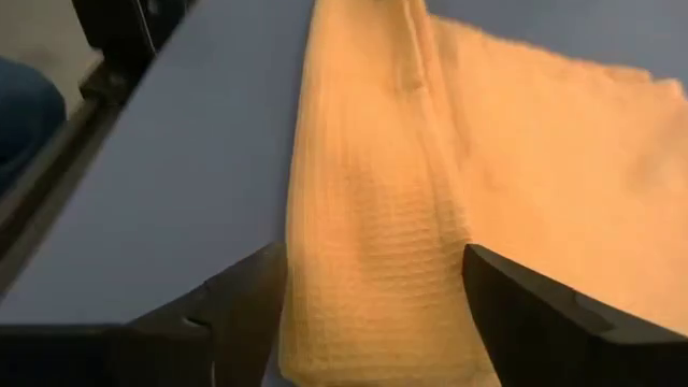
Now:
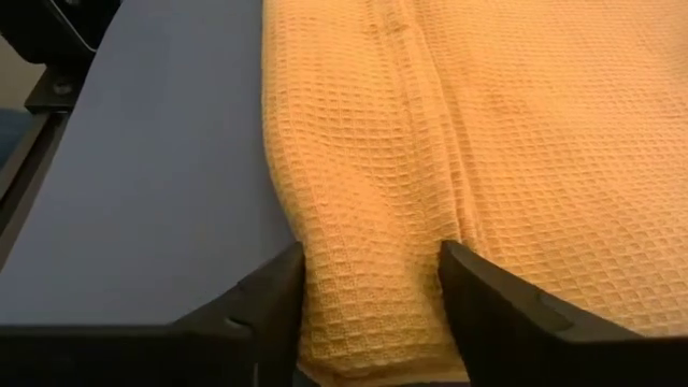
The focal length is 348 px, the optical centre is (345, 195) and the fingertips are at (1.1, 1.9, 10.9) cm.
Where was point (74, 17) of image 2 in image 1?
[149, 22]
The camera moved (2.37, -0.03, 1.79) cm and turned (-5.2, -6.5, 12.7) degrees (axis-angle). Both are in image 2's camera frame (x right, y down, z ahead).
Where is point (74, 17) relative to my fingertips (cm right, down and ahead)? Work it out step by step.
Match in image 1: (149, 22)
Lens distortion: small
With the camera's turn undone = (149, 22) rotated by (5.2, 6.5, -12.7) degrees = (156, 36)
Disparity in x = 156 - 74 = 82 px
Pixels from centre = 156 - 345 = -189 px
Depth = (focal length * move right - pixels from centre * move ahead) / disparity = (348 * 2.37 - (-189) * 1.79) / 82 = (824.76 - (-338.31)) / 82 = 1163.07 / 82 = 14.2 cm
Right of the camera = (x - centre x) * depth / focal length = (74 - 345) * 14.2 / 348 = -11.1 cm
Down from the camera = (y - centre y) * depth / focal length = (17 - 195) * 14.2 / 348 = -7.3 cm
Offset = (right, down, depth) - fingertips = (-11.1, -7.3, 14.2) - (1.1, 1.9, 10.9) = (-12.2, -9.2, 3.3) cm
Between the fingers? no
